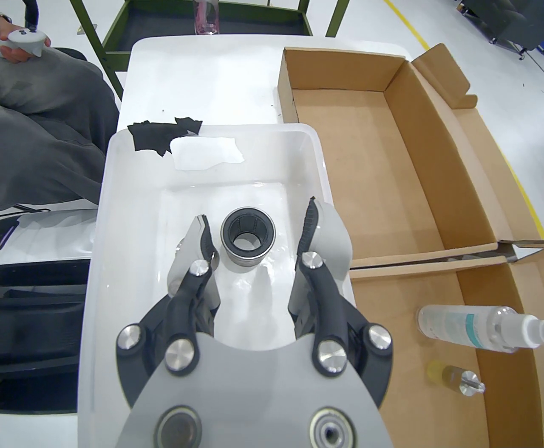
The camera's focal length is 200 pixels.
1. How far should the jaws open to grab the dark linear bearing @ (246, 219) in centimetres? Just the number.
5.2
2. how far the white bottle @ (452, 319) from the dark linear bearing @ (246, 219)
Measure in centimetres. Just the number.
23.7
